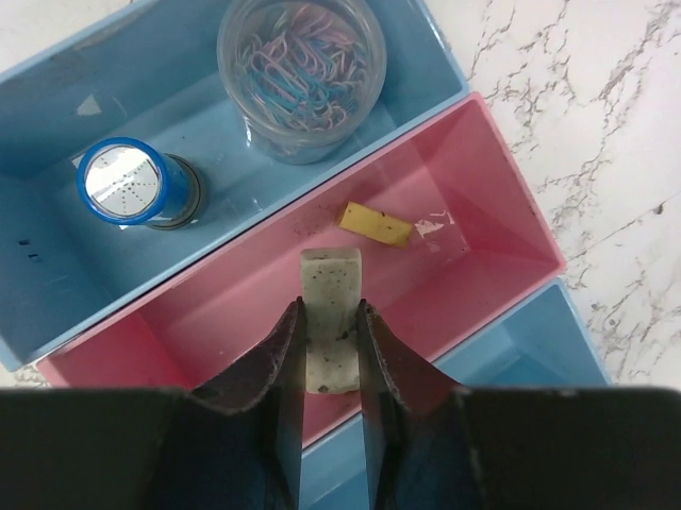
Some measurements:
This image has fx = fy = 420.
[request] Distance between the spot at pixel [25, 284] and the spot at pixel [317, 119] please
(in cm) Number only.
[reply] 11.7
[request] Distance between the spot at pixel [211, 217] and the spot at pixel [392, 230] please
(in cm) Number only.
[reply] 8.6
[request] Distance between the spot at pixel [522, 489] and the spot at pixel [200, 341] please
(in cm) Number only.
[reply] 19.4
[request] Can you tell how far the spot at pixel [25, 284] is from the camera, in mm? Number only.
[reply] 140
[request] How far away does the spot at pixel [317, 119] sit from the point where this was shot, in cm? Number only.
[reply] 15.6
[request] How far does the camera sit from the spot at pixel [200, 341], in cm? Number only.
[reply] 20.4
